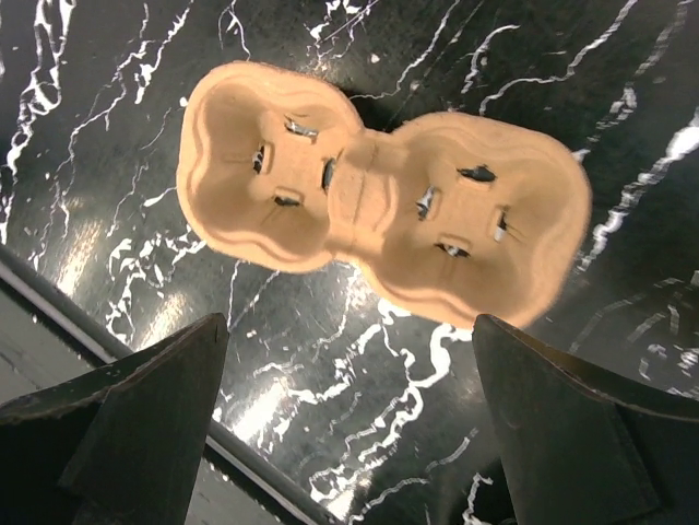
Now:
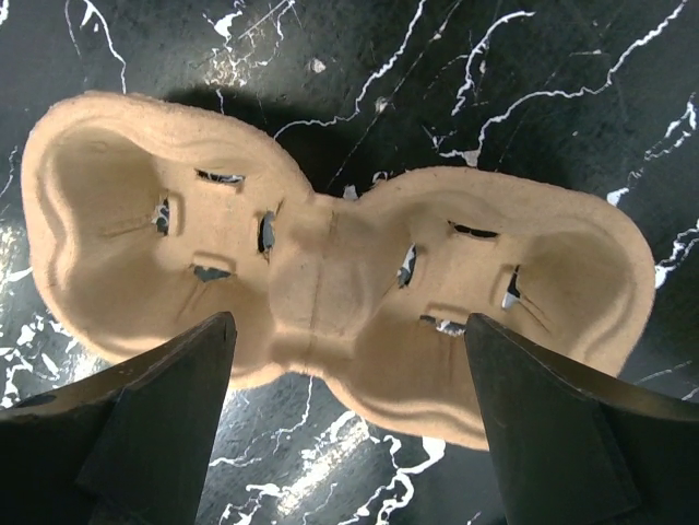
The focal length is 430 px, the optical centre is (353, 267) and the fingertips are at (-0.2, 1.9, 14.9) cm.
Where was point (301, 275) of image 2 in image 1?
[351, 183]
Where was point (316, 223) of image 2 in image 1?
[363, 149]
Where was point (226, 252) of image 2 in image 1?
[299, 187]
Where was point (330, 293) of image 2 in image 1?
[369, 197]
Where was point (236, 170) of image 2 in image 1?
[314, 120]
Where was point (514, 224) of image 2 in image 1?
[494, 153]
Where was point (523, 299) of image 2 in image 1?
[509, 228]
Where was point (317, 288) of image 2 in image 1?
[360, 193]
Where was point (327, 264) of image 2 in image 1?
[368, 175]
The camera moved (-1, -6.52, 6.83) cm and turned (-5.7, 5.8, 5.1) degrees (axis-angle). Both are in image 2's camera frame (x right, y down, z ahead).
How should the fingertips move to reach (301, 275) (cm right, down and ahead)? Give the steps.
Match in image 1: (351, 183)
Lens distortion: small
Corrected for the turn = (351, 183) rotated by (5.7, -5.8, -5.1) degrees = (297, 139)
Parallax in y = 139 − 275 = -136 px
Pixels from centre = 139 − 267 = -128 px
Depth = (focal length × move down − pixels from centre × move ahead) / parallax = (430 × (-6.52) − (-128) × 6.83) / (-136) = (-2803.6 − (-874.24)) / (-136) = -1929.36 / (-136) = 14.2 cm
Right of the camera = (x − centre x) × depth / focal length = (301 − 353) × 14.2 / 430 = -1.7 cm
Down from the camera = (y − centre y) × depth / focal length = (275 − 267) × 14.2 / 430 = 0.3 cm
Offset = (right, down, depth) − fingertips = (-1.7, 0.3, 14.2) − (-0.2, 1.9, 14.9) = (-1.5, -1.6, -0.7) cm
Between the fingers? maybe
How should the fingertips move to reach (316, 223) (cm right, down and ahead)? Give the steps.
Match in image 1: (363, 149)
Lens distortion: small
Corrected for the turn = (363, 149) rotated by (5.7, -5.8, -5.1) degrees = (306, 103)
Parallax in y = 103 − 223 = -120 px
Pixels from centre = 103 − 267 = -164 px
Depth = (focal length × move down − pixels from centre × move ahead) / parallax = (430 × (-6.52) − (-164) × 6.83) / (-120) = (-2803.6 − (-1120.12)) / (-120) = -1683.48 / (-120) = 14.0 cm
Right of the camera = (x − centre x) × depth / focal length = (316 − 353) × 14.0 / 430 = -1.2 cm
Down from the camera = (y − centre y) × depth / focal length = (223 − 267) × 14.0 / 430 = -1.4 cm
Offset = (right, down, depth) − fingertips = (-1.2, -1.4, 14.0) − (-0.2, 1.9, 14.9) = (-1.0, -3.3, -0.9) cm
Between the fingers? no
